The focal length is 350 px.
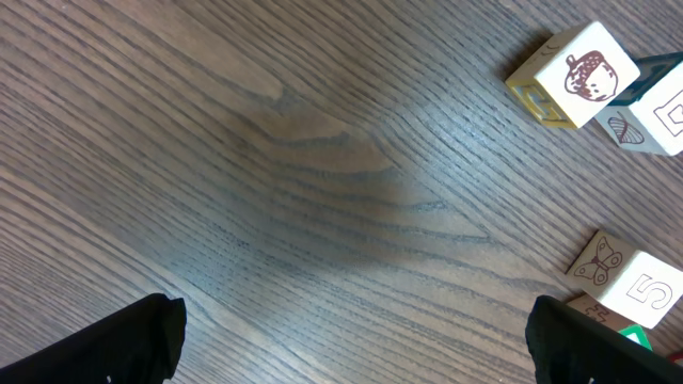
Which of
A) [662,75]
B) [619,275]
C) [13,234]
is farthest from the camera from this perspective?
[13,234]

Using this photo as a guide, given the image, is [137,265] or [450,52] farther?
[137,265]

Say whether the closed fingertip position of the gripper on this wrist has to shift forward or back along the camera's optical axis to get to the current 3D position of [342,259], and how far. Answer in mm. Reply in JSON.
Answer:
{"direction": "forward", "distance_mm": 97}

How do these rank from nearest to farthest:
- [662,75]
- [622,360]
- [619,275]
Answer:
[622,360] < [662,75] < [619,275]

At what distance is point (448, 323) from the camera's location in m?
0.199

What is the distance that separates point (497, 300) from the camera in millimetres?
195

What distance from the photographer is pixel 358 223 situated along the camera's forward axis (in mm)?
187

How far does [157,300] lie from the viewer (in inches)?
3.38

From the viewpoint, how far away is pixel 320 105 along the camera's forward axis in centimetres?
17.3

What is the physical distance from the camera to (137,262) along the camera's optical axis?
0.640ft

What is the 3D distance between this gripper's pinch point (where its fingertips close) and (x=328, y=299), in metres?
0.106

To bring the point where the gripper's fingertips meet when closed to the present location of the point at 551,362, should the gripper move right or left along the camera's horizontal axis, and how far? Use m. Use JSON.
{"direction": "right", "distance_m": 0.051}

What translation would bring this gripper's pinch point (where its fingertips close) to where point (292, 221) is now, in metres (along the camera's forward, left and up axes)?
(0.092, 0.027, 0.019)

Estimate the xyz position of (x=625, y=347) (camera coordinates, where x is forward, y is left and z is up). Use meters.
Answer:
(0.065, -0.054, -0.029)

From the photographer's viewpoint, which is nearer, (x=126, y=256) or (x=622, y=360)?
(x=622, y=360)

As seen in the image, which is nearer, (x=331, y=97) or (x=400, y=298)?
(x=331, y=97)

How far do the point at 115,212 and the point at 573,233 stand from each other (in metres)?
0.249

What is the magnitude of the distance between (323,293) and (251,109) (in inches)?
4.25

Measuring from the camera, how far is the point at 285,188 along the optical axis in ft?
0.601

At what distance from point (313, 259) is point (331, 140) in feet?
0.218

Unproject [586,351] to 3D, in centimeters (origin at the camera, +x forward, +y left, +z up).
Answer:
(7.1, -5.0, -3.3)

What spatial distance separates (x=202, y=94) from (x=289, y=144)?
5.0 cm

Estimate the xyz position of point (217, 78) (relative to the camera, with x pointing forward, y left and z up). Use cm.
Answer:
(17.2, 6.3, 5.7)

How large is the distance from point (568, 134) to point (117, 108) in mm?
230

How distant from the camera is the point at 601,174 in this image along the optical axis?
17.8cm

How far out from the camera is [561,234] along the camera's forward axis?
18.6 centimetres

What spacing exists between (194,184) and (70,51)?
0.087 metres
